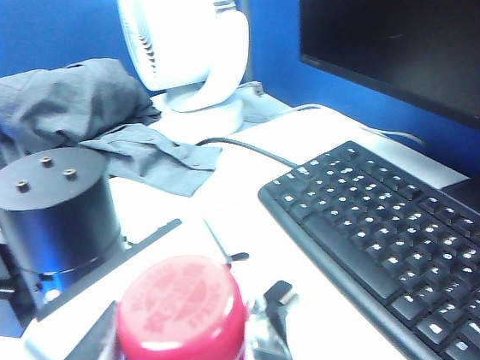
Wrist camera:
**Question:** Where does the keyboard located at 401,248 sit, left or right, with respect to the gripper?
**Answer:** right

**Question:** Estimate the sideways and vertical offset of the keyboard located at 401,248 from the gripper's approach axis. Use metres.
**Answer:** right by 0.171 metres; down by 0.177 metres

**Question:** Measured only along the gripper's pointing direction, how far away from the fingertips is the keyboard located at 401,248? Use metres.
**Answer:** roughly 0.201 metres

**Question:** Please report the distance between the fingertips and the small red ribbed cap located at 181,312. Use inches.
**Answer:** roughly 0.5 inches

